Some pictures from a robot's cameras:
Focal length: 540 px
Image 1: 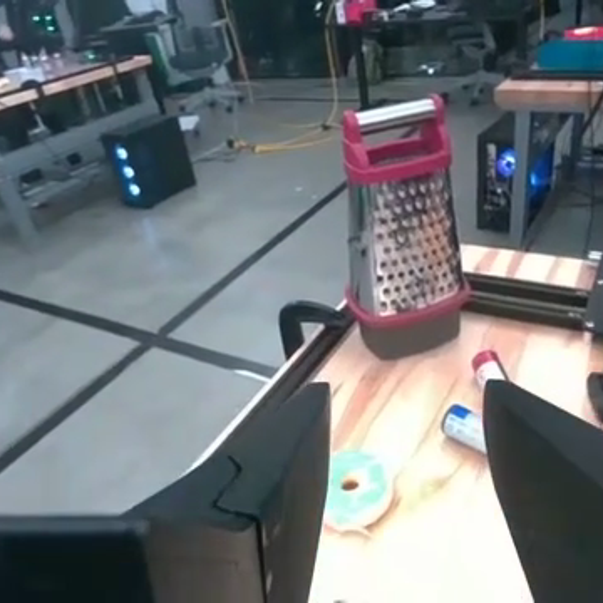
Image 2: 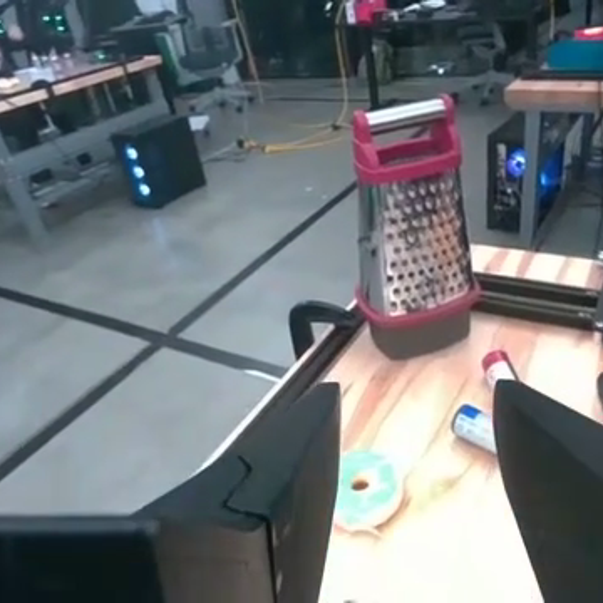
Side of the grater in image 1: right.
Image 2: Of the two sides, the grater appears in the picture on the right.
